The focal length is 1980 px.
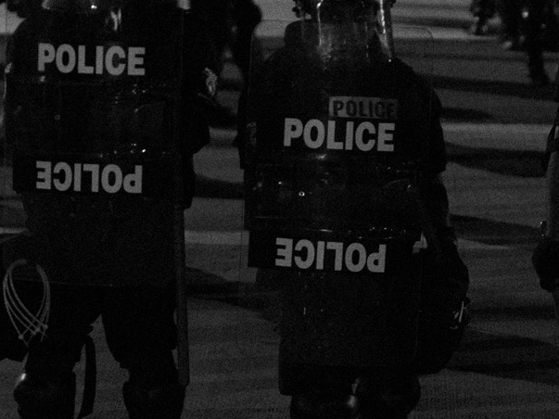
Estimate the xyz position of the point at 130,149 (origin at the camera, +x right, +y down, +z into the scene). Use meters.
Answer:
(-0.40, -0.16, 5.24)

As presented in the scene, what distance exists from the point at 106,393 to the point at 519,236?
277cm

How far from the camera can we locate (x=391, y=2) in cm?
523

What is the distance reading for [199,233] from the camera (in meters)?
9.10

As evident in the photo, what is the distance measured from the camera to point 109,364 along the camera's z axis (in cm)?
723

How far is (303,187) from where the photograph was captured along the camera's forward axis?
5.15 meters

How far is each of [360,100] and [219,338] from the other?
103 inches

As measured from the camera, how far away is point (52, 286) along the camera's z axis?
5.32m

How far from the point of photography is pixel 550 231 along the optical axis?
17.1 ft

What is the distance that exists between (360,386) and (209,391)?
158 centimetres

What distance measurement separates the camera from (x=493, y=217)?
938cm

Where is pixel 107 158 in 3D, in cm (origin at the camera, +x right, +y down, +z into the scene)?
(-46, -13, 525)

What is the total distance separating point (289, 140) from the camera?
5122 millimetres

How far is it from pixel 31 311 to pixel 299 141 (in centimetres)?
88

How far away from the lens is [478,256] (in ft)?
28.5

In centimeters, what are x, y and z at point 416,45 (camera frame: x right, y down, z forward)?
(40, -47, 568)

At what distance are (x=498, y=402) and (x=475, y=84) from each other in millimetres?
5977
